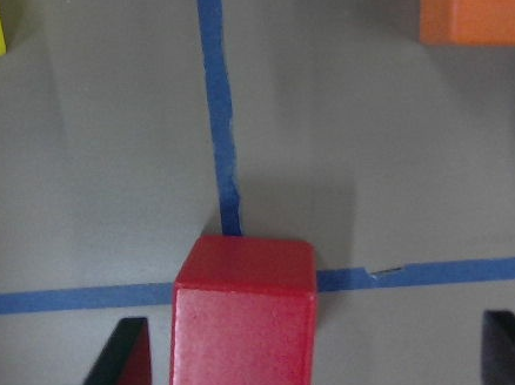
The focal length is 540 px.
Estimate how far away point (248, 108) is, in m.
0.223
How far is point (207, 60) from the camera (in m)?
0.222
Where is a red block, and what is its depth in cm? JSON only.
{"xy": [243, 296], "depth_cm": 18.4}
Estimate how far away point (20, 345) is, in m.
0.244
